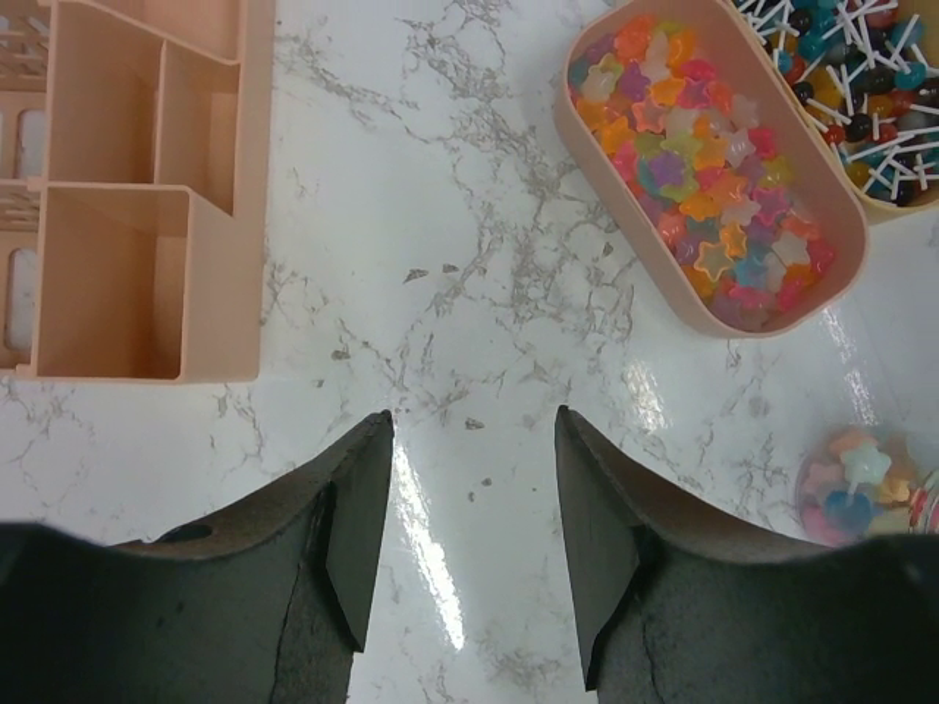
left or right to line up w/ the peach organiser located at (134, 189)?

left

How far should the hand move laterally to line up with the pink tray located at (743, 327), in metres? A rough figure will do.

right: 0.15 m

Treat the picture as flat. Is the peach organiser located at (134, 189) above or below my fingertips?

above

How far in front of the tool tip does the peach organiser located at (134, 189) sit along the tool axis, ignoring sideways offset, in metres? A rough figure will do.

approximately 0.13 m

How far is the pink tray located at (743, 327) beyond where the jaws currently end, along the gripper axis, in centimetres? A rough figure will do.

approximately 13 cm

